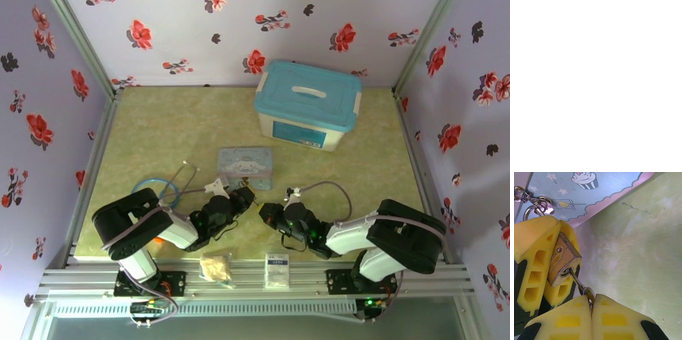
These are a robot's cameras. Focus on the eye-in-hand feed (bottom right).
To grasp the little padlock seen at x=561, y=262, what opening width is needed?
roughly 1.9 cm
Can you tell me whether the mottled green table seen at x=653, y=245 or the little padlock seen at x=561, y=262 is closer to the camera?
the little padlock
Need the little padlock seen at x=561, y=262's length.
roughly 3.2 cm
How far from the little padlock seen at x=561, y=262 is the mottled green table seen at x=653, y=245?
roughly 7.3 cm
